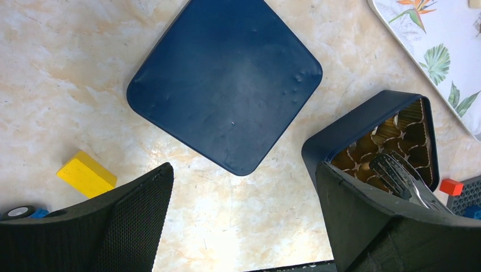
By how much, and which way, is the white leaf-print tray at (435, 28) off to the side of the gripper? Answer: right by 294mm
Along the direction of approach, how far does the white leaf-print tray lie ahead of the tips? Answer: approx. 288mm
